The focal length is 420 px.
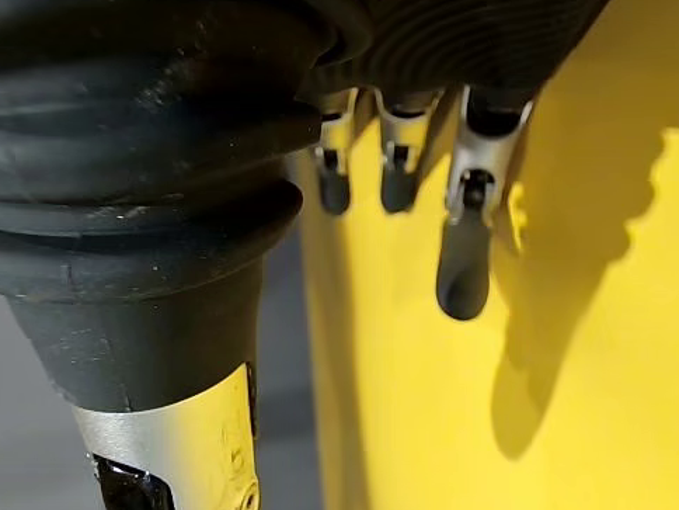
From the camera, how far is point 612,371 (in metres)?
0.109

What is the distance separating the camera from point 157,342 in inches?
2.80

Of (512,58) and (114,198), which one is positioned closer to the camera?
(114,198)

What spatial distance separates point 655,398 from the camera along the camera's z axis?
9.8 centimetres

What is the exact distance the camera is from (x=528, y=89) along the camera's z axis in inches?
4.20

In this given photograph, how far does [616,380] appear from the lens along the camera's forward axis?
0.108m

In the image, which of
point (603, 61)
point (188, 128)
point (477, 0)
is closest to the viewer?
point (188, 128)

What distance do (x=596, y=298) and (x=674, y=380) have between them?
2.6 centimetres

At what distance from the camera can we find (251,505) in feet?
0.324

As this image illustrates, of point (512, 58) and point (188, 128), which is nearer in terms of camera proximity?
point (188, 128)

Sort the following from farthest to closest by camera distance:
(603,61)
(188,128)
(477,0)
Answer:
(603,61) > (477,0) > (188,128)

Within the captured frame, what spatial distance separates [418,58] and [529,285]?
82 millimetres

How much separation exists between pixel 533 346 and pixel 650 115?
0.244ft

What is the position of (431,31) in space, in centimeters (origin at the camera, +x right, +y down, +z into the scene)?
(1.7, -4.1, 8.0)

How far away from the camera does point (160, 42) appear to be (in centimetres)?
4.7

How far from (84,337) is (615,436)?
0.126 m

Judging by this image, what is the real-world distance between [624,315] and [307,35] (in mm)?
98

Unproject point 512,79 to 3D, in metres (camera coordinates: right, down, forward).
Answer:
(0.041, -0.041, 0.101)

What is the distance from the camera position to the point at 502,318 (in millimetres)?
150

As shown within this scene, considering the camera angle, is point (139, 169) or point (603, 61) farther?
point (603, 61)

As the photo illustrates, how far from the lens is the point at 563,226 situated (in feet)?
0.398

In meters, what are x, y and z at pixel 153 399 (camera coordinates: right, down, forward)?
(-0.034, 0.026, 0.077)

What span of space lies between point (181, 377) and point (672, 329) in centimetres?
10.4
